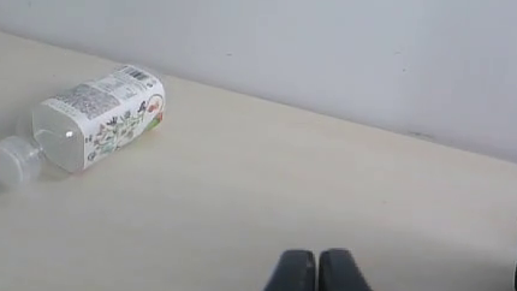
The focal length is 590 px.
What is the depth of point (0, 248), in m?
0.463
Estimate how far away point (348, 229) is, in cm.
57.0
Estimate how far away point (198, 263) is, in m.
0.493
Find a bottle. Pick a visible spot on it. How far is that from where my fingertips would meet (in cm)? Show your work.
Where the fingertips would meet: pixel (311, 285), depth ≈ 12.0 cm
Bottle: pixel (90, 120), depth ≈ 52.8 cm
Ahead = object depth - fingertip depth = 52.8 - 12.0 = 40.8 cm
Right of the fingertips ≈ -19.8 cm
Down from the fingertips ≈ -3.8 cm
Straight-line distance = √(ahead² + right² + down²) = √(40.8² + (-19.8)² + (-3.8)²) = 45.5 cm
